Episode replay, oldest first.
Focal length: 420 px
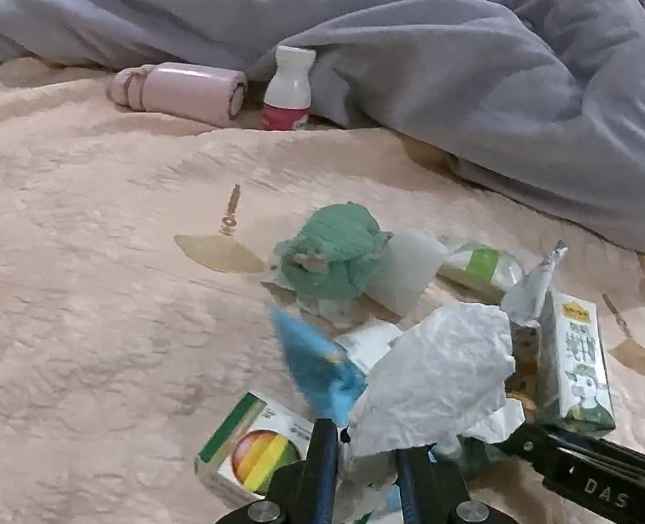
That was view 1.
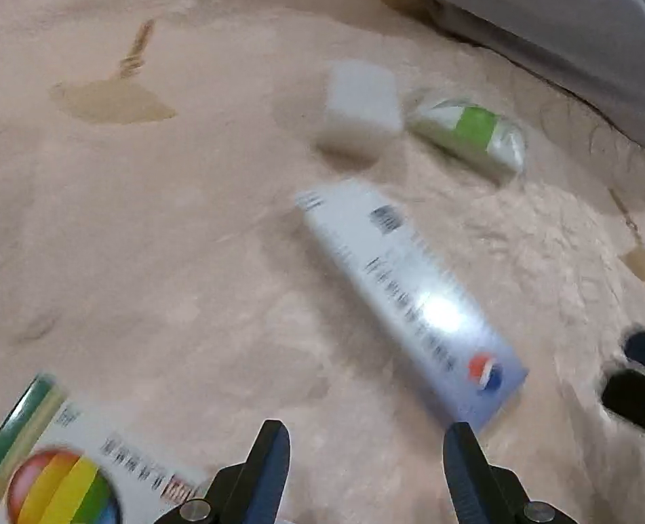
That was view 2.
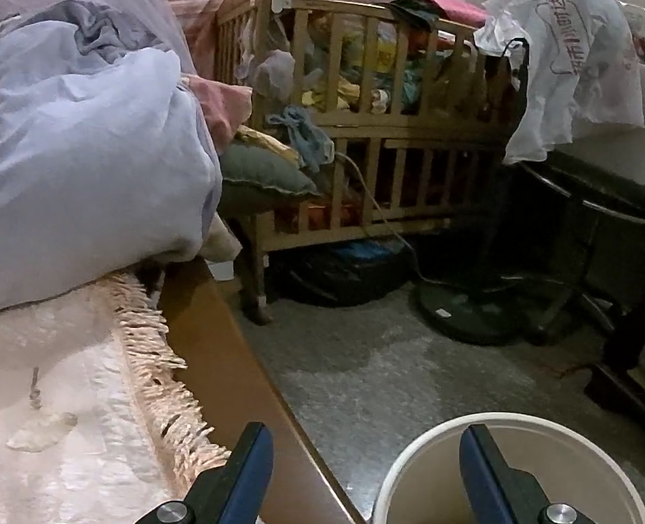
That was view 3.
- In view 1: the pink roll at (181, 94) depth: 16.1 inches.
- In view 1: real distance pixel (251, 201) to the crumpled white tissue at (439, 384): 11.2 inches.
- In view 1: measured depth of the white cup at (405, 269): 11.3 inches.
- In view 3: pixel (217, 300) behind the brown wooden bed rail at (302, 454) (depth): 6.1 inches.
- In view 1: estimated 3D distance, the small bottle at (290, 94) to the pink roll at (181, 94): 4.6 inches.
